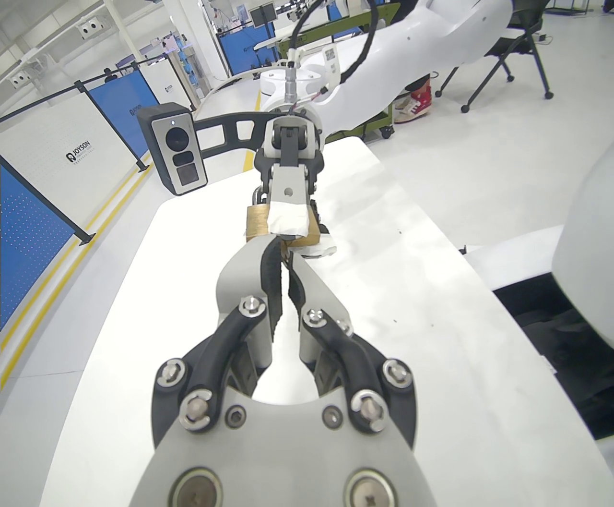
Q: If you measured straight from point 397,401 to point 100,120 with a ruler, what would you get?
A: 354.9cm
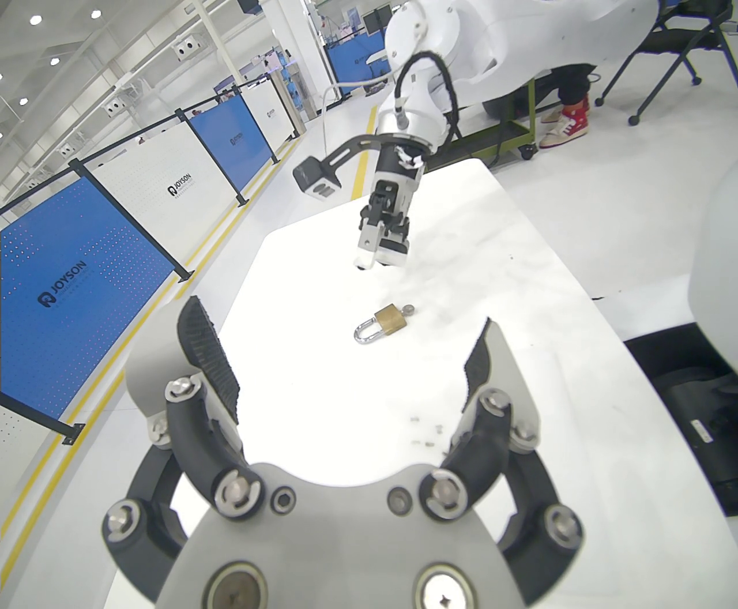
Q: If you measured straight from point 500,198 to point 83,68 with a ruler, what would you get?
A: 643.6cm
